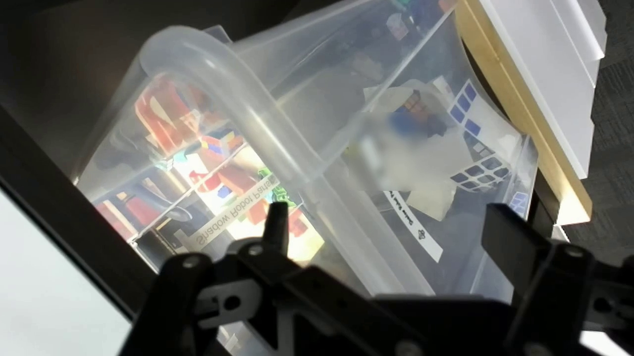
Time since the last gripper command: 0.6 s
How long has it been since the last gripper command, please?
0.6 s
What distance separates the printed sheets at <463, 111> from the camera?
34.0cm.
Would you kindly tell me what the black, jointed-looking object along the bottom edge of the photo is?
It appears to be the robot's or hand-held gripper, with its black fingers reaching into view.
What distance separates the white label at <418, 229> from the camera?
23.2cm, roughly.
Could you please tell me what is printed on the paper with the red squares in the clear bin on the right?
The squares printed on that paper are actually blue, not red.
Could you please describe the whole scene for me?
The camera looks down at translucent plastic containers holding colourful printed papers and strips with text on them. A black gripper reaches in from the bottom, and a strip of wood-coloured edging and white panels can be seen at the upper right. Part of a dark, carpet-like floor is visible at the far right.
